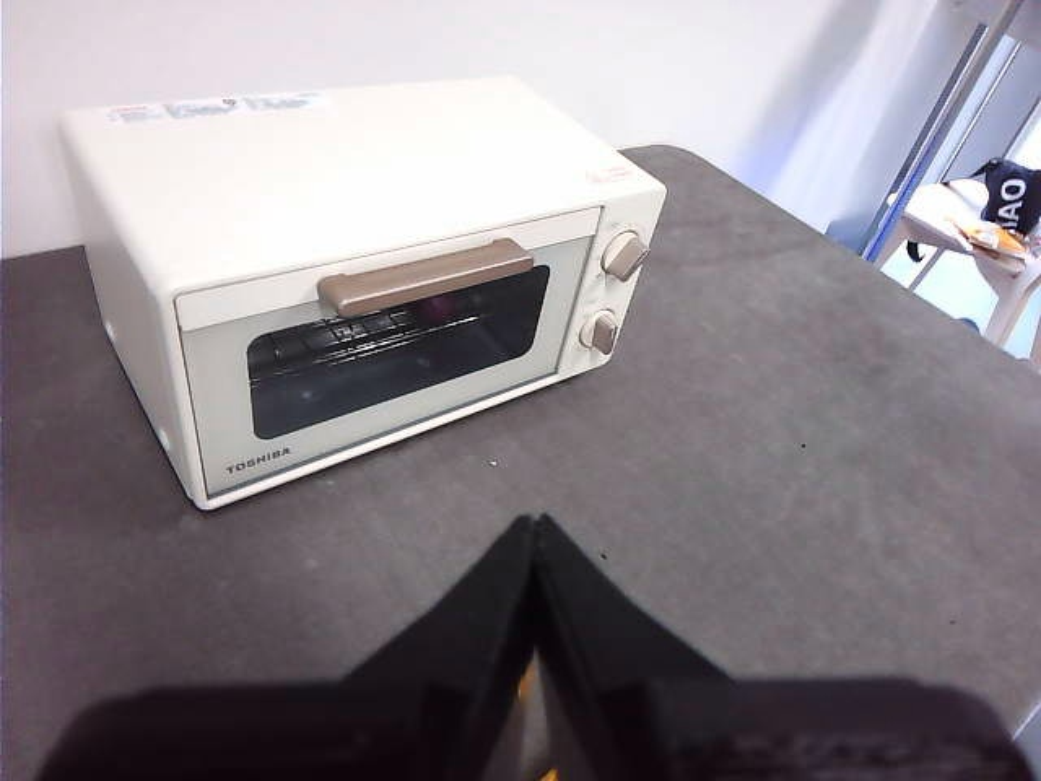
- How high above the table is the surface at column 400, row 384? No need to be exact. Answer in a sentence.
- Its height is 8 cm.
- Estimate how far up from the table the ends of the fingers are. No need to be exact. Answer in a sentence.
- The drop is 34 cm.
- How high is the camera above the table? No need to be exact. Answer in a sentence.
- It's 44 cm up.
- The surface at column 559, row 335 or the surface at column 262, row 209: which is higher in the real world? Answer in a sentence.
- The surface at column 262, row 209 is higher.
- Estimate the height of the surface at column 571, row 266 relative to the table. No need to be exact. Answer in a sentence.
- Its height is 15 cm.
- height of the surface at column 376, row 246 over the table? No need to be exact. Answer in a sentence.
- It's 20 cm up.
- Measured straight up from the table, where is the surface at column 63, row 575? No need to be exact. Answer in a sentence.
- It's 0 cm up.
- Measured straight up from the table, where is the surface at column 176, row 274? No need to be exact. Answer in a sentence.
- It's 20 cm up.
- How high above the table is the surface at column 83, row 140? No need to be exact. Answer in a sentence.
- Its height is 20 cm.
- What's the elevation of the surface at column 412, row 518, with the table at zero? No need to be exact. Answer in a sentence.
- Its height is 0 cm.
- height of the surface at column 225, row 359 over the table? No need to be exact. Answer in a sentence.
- It's 15 cm up.
